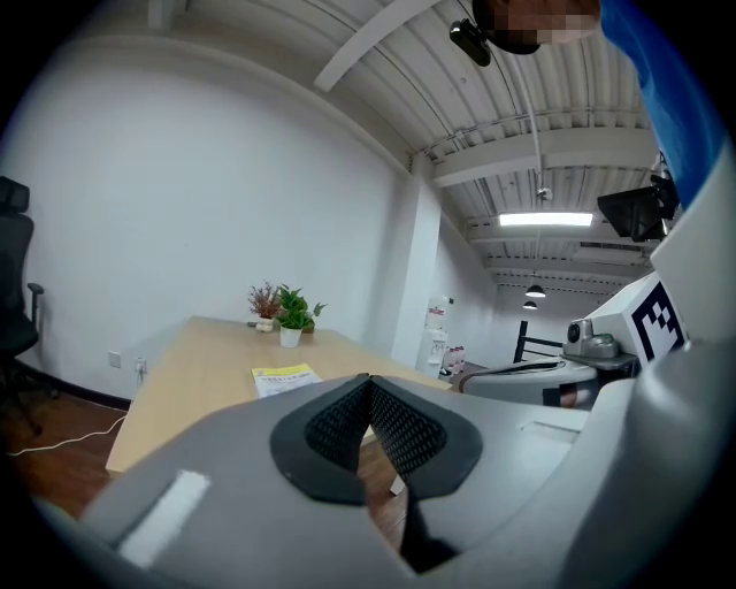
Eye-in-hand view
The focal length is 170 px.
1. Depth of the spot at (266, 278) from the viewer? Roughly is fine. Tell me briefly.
About 1.1m.
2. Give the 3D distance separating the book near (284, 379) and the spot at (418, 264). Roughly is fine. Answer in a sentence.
It comes to 1.6m.
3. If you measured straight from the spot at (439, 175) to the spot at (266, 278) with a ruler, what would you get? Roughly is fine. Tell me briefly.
Roughly 2.2m.
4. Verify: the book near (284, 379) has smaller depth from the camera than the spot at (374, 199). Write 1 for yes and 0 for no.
1
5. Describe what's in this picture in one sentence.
A fisheye view past a gray gripper with black textured fingers shows a light wood table with plants and a yellow and white printed item, in a white-walled room with an office chair, a water dispenser and other equipment.
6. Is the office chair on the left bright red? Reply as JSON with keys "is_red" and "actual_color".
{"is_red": false, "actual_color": "black"}
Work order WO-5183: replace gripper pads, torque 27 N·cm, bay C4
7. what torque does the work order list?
27 N·cm
